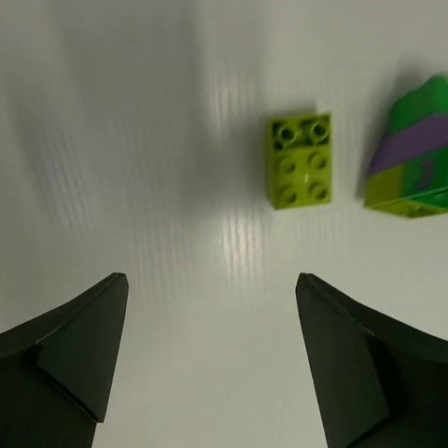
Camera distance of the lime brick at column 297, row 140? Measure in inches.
7 inches

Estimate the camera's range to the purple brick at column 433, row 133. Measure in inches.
6 inches

